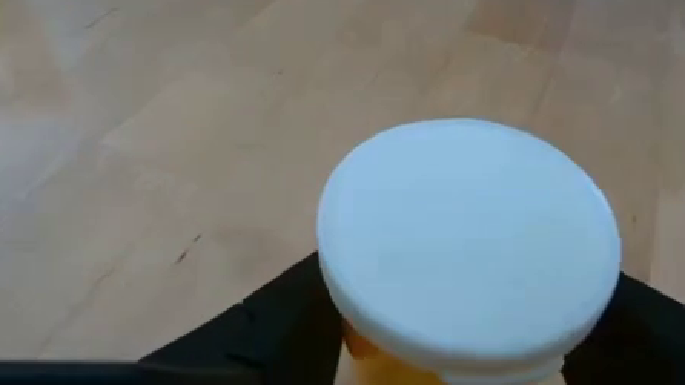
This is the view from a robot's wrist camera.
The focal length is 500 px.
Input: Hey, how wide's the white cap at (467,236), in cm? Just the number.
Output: 4.3
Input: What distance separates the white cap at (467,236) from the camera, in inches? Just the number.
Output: 2.8
